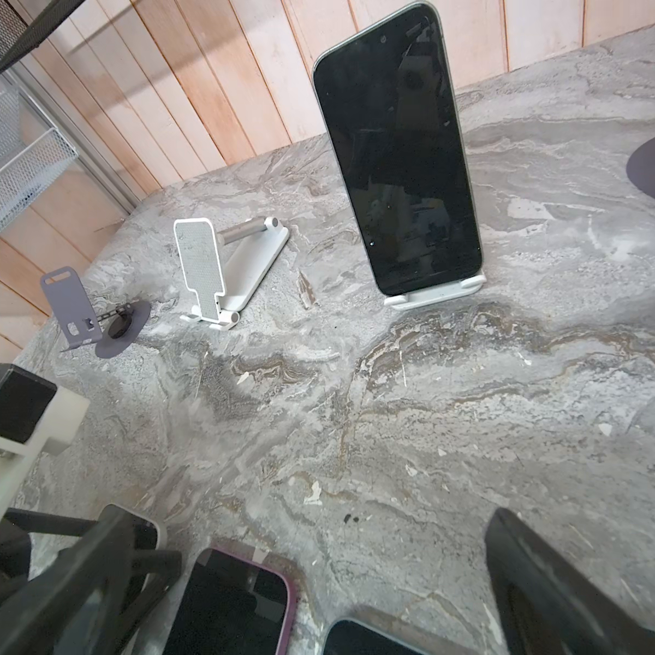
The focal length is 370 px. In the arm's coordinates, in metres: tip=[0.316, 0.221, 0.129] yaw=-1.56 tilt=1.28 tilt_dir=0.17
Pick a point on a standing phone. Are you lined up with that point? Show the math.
Standing phone: pixel (399, 141)
Spot straight below the gripper: (420, 603)
Gap right in the picture ≈ 0.059 m (as if seen from straight overhead; perspective puts the point's pixel left of the landing spot)
Gap up in the picture ≈ 0.189 m
Picture right, in the arm's axes = (cos(yaw), sin(yaw)) = (cos(-1.56), sin(-1.56)) = (0.011, -1.000)
Picture up, in the arm's axes = (-sin(yaw), cos(yaw)) = (1.000, 0.011)
Move = gap right * picture right + gap up * picture up = 0.059 * (0.011, -1.000) + 0.189 * (1.000, 0.011) = (0.190, -0.057) m
Target = tip + move = (0.316, 0.221) + (0.190, -0.057) = (0.506, 0.164) m
Distance to move = sqrt(0.190^2 + (-0.057)^2) = 0.198 m
Lined up (within 0.02 m)? 0.198 >= 0.02, so no
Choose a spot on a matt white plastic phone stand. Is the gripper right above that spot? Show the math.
Matt white plastic phone stand: pixel (433, 294)
Spot straight below the gripper: (420, 603)
Gap right in the picture ≈ 0.050 m
Gap up in the picture ≈ 0.159 m
Picture right, in the arm's axes = (cos(yaw), sin(yaw)) = (cos(-1.56), sin(-1.56)) = (0.011, -1.000)
Picture up, in the arm's axes = (-sin(yaw), cos(yaw)) = (1.000, 0.011)
Move = gap right * picture right + gap up * picture up = 0.050 * (0.011, -1.000) + 0.159 * (1.000, 0.011) = (0.160, -0.048) m
Target = tip + move = (0.316, 0.221) + (0.160, -0.048) = (0.476, 0.173) m
Distance to move = sqrt(0.160^2 + (-0.048)^2) = 0.167 m
Lined up (within 0.02 m)? 0.167 >= 0.02, so no
